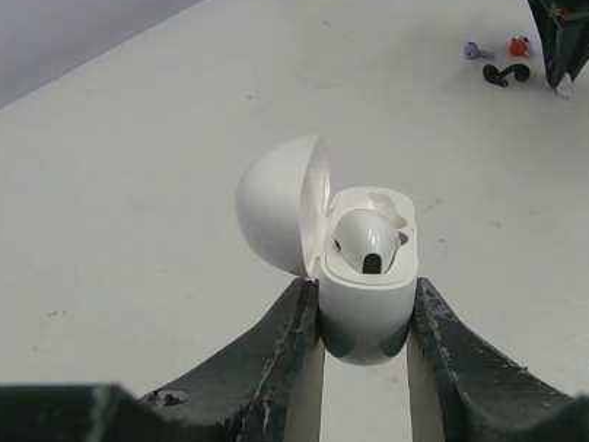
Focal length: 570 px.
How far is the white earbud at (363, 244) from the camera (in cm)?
12.6
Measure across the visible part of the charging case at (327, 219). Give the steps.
Physical size ≈ 4.9 cm
Edges: (275, 149), (408, 326)
Size in pixels = √((408 − 275)² + (326 − 149)²) = 221 px
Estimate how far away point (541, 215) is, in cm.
41.2
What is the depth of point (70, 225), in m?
0.440
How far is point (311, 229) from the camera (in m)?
0.120
